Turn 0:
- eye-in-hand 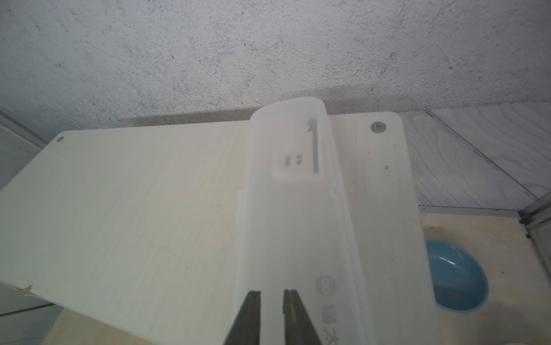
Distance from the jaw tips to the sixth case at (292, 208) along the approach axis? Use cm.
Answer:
4.8
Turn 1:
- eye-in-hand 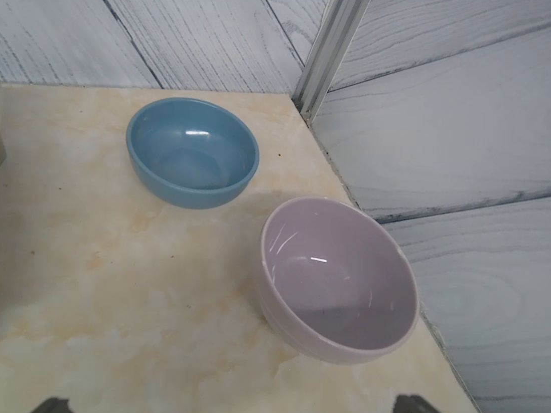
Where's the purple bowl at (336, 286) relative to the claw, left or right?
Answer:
right
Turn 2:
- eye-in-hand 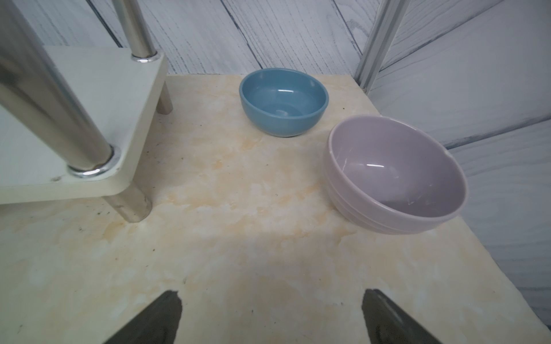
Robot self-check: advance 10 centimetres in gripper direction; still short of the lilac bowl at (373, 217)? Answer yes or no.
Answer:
No.
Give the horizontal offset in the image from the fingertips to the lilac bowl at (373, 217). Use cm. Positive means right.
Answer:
7.2
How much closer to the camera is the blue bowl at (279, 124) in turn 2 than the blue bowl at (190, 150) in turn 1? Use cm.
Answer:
11.4
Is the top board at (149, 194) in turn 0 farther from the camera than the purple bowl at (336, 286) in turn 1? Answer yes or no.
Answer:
No.
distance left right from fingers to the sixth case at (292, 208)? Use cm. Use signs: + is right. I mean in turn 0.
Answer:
1.3
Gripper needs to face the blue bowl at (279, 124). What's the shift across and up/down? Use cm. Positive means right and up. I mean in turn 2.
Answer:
[0.6, 4.4]
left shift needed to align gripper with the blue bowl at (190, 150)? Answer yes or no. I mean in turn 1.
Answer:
Yes.
